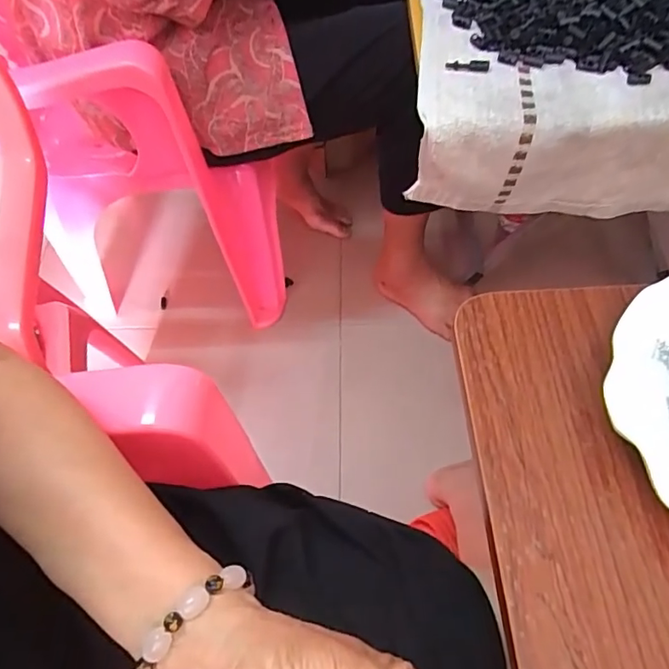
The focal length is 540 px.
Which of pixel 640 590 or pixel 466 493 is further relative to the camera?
pixel 466 493

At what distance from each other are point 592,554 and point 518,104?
38.2 cm

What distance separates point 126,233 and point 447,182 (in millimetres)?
740

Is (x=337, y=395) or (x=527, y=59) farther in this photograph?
(x=337, y=395)

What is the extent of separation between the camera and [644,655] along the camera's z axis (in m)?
0.238

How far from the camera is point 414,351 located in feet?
2.855

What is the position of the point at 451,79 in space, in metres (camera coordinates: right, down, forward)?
(0.111, -0.243, 0.510)

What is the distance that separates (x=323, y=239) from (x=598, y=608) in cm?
87.5

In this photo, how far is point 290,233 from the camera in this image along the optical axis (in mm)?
1036

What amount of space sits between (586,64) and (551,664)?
1.630ft

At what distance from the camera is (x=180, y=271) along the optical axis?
3.445ft

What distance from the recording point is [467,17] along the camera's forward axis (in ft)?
1.812

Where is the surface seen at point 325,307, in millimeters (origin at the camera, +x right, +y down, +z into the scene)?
(-17, -52, 1041)

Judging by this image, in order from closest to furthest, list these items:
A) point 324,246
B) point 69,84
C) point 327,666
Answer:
point 327,666, point 69,84, point 324,246

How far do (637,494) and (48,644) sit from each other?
301 mm

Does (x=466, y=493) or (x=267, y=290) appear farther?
(x=267, y=290)

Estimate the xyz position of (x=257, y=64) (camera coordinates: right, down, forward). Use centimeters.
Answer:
(-8.8, -30.8, 61.1)

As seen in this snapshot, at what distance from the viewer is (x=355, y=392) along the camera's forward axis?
86.8 centimetres

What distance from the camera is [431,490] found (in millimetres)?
765

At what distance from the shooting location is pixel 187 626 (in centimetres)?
23.1

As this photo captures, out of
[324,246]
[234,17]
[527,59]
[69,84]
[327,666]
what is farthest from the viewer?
[324,246]

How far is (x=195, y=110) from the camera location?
607 millimetres

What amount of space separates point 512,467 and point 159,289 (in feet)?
3.043
